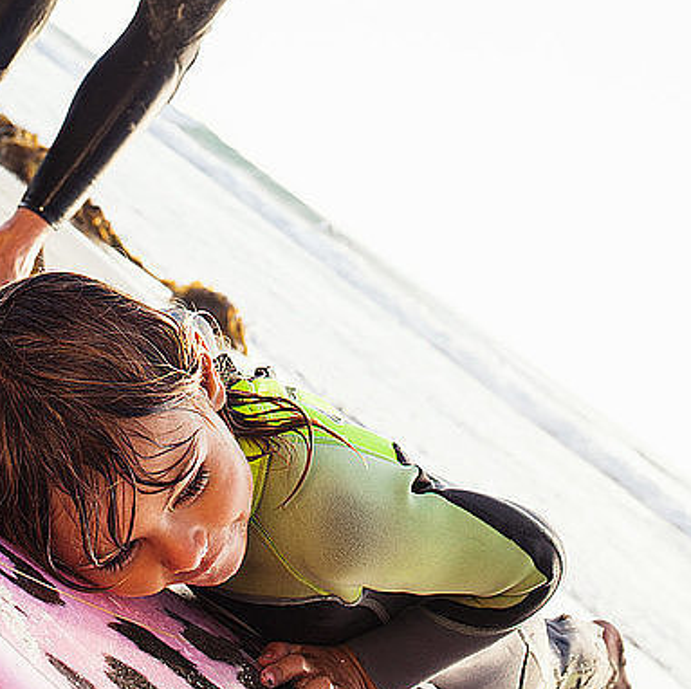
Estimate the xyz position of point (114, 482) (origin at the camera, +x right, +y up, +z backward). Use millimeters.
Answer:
(-235, -140, -1079)

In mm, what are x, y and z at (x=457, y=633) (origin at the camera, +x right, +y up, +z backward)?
(149, -388, -1449)

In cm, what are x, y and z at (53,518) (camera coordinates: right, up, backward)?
(-30, -18, -110)

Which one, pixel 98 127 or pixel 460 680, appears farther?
pixel 98 127

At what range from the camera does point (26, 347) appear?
113 centimetres

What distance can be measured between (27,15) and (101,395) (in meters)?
1.43

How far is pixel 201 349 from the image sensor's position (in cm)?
129

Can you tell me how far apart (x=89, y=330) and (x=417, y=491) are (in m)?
0.54

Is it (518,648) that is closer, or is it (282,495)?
(282,495)

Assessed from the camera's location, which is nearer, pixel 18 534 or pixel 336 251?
pixel 18 534

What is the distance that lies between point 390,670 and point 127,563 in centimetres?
44

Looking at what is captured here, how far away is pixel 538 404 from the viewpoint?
914 cm

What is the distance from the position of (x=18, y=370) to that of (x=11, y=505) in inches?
5.6

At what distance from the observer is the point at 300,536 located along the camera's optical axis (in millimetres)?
1411

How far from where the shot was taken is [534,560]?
1.45 metres

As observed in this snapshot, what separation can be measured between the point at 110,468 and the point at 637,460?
28.4ft

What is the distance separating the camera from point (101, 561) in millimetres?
1134

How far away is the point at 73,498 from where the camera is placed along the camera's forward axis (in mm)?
1084

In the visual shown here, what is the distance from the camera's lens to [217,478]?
3.92ft

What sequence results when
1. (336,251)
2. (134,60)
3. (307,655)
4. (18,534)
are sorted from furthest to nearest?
(336,251) → (134,60) → (307,655) → (18,534)

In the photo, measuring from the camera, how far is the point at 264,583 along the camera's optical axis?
4.81ft

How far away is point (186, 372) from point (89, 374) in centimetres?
13

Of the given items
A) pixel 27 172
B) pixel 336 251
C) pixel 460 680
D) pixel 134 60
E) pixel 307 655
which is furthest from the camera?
pixel 336 251
